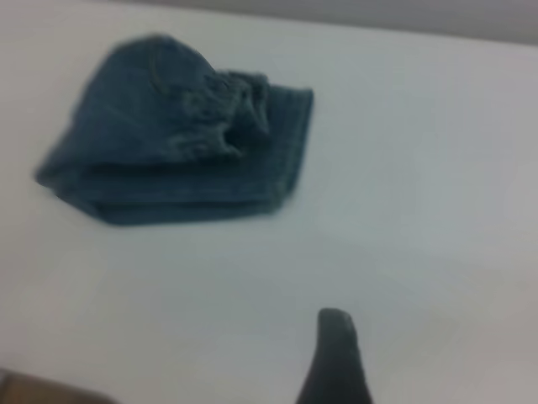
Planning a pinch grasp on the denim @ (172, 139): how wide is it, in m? 0.274m
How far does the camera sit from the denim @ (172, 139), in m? 0.556m
